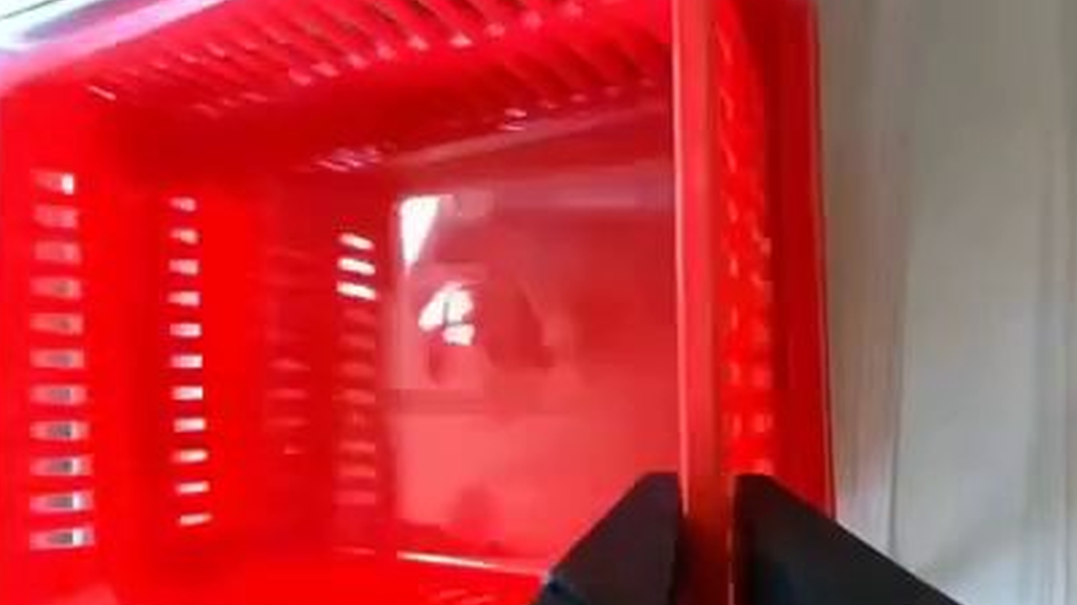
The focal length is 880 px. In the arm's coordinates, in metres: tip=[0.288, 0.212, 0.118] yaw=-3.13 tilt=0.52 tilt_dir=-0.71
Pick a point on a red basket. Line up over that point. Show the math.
Red basket: pixel (352, 317)
Where the gripper would land: (875, 432)
Error right in the picture: about -0.158 m
Error up in the picture: about 0.031 m
Picture right, in the arm's axes = (cos(yaw), sin(yaw)) = (cos(-3.13), sin(-3.13)) = (-1.000, -0.012)
Picture up, in the arm's axes = (-sin(yaw), cos(yaw)) = (0.012, -1.000)
Move = error right * picture right + error up * picture up = -0.158 * (-1.000, -0.012) + 0.031 * (0.012, -1.000) = (0.158, -0.029) m
New position = tip + move = (0.288, 0.212) + (0.158, -0.029) = (0.446, 0.183) m
Distance to move = sqrt(0.158^2 + (-0.029)^2) = 0.161 m
Lined up before moving (within 0.02 m)? 0.161 >= 0.02, so no
